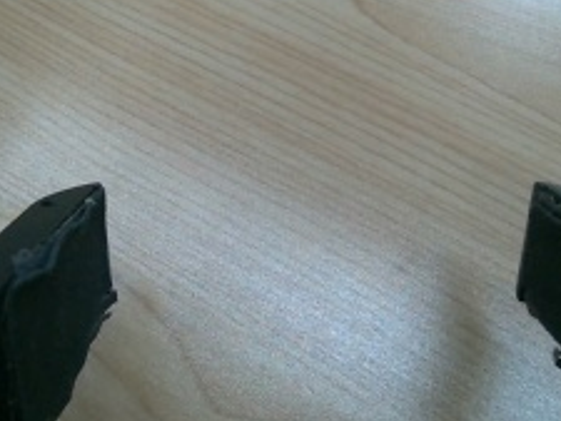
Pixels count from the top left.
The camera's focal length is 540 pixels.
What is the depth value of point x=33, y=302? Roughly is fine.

~7 centimeters

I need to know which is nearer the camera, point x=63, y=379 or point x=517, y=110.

point x=63, y=379

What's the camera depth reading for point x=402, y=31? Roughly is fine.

~15 centimeters

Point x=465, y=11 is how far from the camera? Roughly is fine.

~15 centimeters

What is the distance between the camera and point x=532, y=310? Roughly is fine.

~9 centimeters

